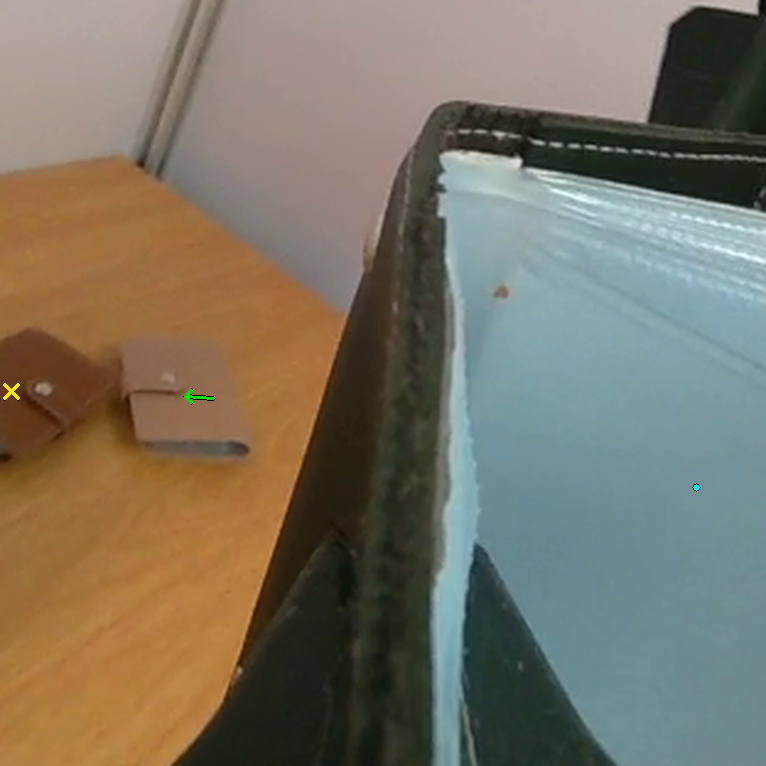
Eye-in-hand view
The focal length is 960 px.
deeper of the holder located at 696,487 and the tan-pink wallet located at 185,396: The tan-pink wallet
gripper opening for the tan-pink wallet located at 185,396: 7.7 centimetres
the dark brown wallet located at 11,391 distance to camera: 57.9 centimetres
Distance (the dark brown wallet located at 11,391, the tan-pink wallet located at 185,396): 11.1 centimetres
